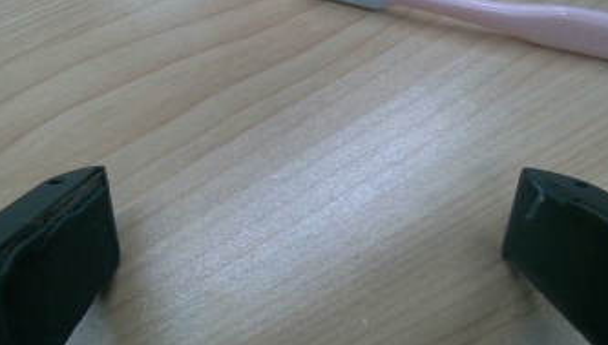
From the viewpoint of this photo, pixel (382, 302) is 93 millimetres away.
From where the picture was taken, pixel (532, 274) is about 82 millimetres away.
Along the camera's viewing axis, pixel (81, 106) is 109 millimetres out.
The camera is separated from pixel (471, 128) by 115 millimetres.
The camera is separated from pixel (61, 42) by 118 millimetres.
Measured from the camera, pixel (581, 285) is 70 millimetres away.
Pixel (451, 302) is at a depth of 94 millimetres.
